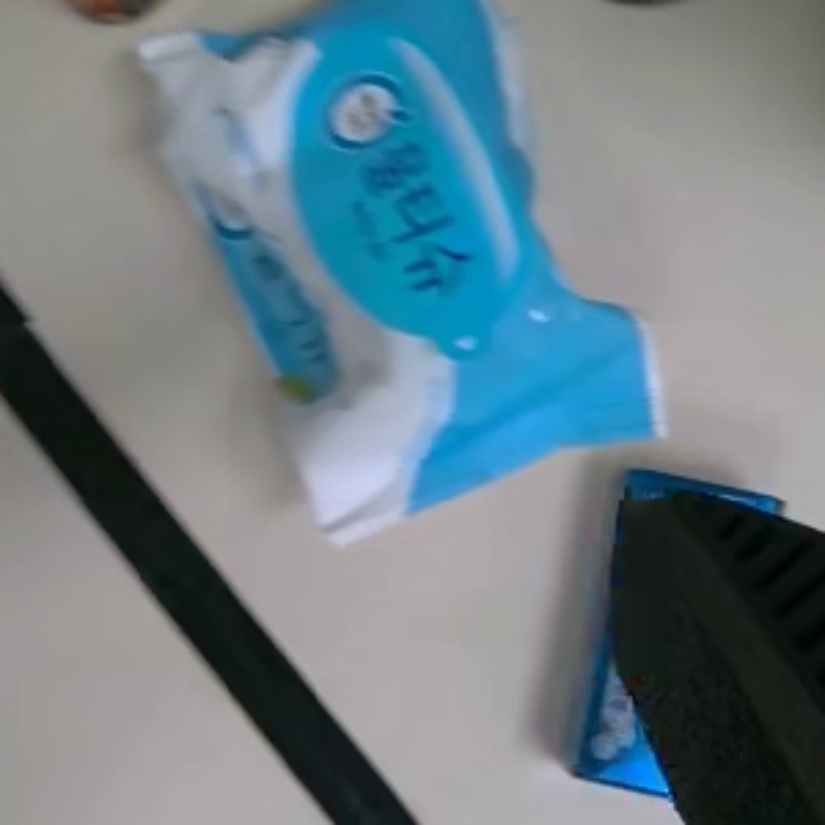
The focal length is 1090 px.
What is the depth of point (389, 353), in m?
0.258
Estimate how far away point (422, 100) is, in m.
0.248
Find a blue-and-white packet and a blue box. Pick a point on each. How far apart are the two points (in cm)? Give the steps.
Blue-and-white packet: pixel (350, 141), depth ≈ 25.2 cm
Blue box: pixel (611, 752), depth ≈ 26.9 cm
Gap across the image ≈ 16.1 cm
Depth gap = 26.9 - 25.2 = 1.7 cm
Distance = sqrt(gap across the image^2 + depth gap^2) = sqrt(16.1^2 + 1.7^2) = 16.2 cm
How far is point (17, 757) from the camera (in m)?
0.283
